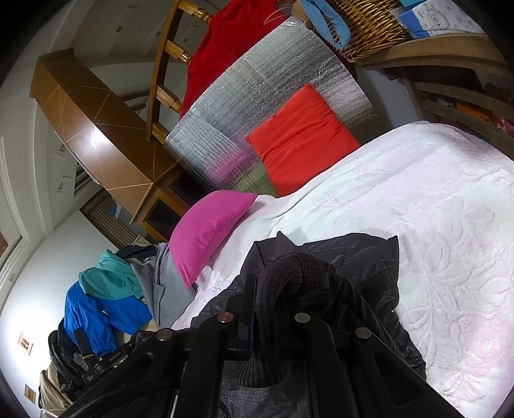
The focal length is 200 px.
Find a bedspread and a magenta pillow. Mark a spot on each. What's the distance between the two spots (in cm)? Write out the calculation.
Bedspread: pixel (405, 185), depth ≈ 33.1 cm
Magenta pillow: pixel (200, 231), depth ≈ 64.9 cm
Gap across the image ≈ 52.2 cm
Depth gap = 64.9 - 33.1 = 31.8 cm
Distance = √(gap across the image² + depth gap²) = √(52.2² + 31.8²) = 61.1 cm
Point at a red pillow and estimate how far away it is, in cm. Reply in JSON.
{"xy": [302, 140], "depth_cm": 73.1}
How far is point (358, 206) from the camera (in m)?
0.411
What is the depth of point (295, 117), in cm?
74.2
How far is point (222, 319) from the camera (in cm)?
7.8
